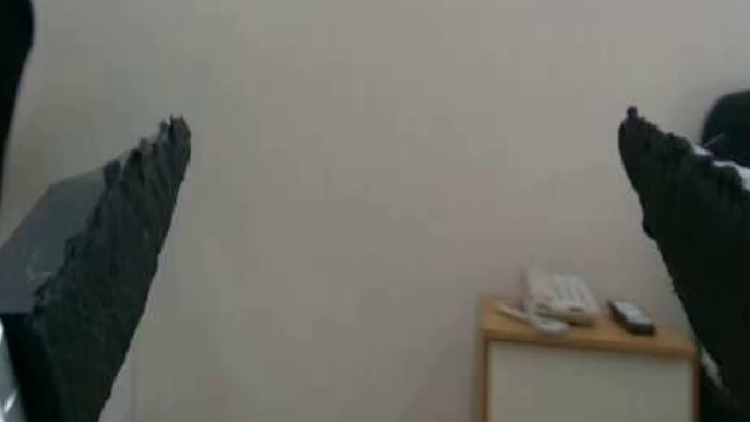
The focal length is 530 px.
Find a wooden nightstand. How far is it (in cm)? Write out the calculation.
Pixel: (580, 406)
Edge pixels: (478, 390), (697, 390)
Size in the image = 697 - 478 = 219 px
True size: about 39.9 cm
Distance = focal length * true size / size in the image = 530 * 39.9 / 219 = 96.6 cm
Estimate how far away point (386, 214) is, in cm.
144.2
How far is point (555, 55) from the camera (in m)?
1.371
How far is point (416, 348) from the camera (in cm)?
141.8
